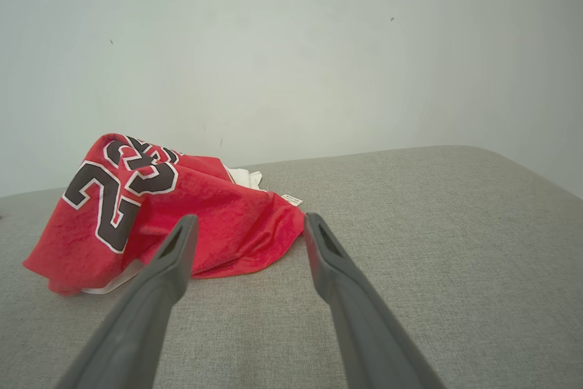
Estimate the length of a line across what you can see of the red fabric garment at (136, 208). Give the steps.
Physical size: about 19.4 cm
Edge pixels: (50, 218), (274, 193)
Apparent size = sqrt((274 - 50)^2 + (218 - 193)^2) = 225 px
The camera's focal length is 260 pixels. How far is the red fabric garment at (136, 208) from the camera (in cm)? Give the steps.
Distance = focal length * physical size / apparent size = 260 * 19.4 / 225 = 22.4 cm
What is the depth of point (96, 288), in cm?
24.8
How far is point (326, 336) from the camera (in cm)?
19.1
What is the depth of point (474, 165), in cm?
36.9
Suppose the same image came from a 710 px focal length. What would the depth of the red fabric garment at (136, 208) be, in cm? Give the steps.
Distance = focal length * physical size / apparent size = 710 * 19.4 / 225 = 61.2 cm
